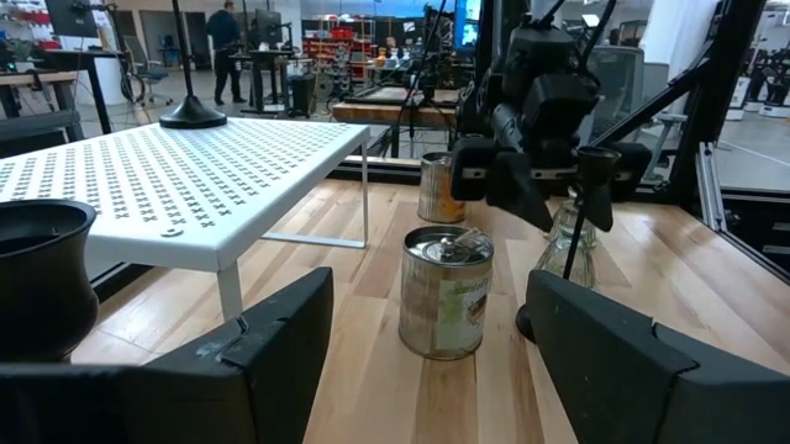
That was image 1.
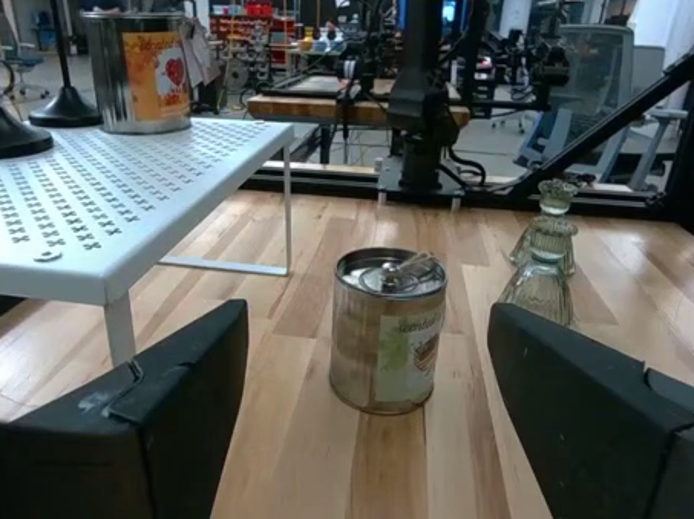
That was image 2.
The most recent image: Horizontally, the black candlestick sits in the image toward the left.
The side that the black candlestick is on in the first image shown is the left.
